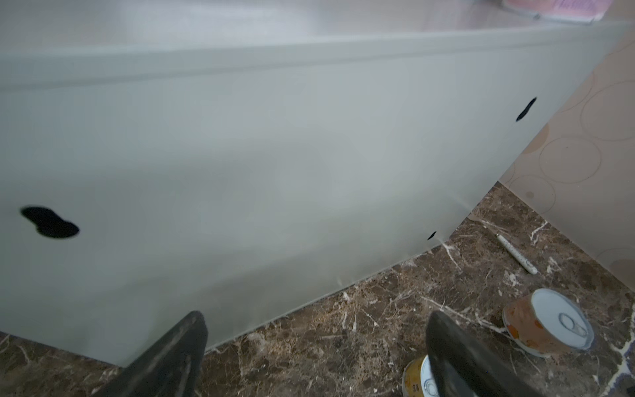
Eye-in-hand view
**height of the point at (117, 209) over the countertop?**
roughly 0.282m

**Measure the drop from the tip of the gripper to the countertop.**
roughly 0.275m

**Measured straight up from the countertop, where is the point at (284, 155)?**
roughly 0.292m

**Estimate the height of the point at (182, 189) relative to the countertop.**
roughly 0.285m

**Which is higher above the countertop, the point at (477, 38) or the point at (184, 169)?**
the point at (477, 38)

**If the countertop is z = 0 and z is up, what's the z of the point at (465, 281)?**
roughly 0.000m

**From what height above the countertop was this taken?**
roughly 0.379m

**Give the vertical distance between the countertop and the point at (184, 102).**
roughly 0.330m

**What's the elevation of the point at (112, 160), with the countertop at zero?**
roughly 0.310m

